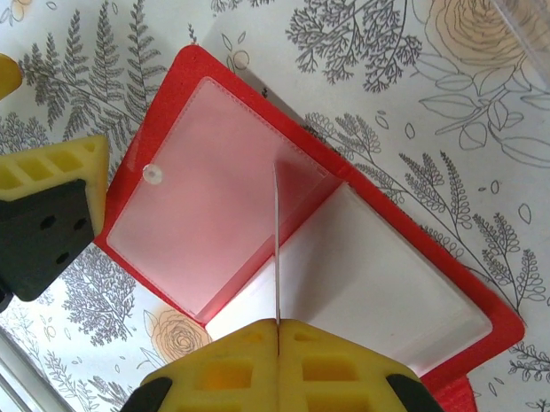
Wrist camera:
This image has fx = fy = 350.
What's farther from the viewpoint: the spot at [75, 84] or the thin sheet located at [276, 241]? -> spot at [75, 84]
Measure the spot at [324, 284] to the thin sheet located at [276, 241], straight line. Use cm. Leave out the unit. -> 2.8
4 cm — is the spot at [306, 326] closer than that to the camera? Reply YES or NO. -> NO
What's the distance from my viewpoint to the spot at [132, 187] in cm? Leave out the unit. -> 15.5
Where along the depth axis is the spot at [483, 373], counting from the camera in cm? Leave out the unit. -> 13.2
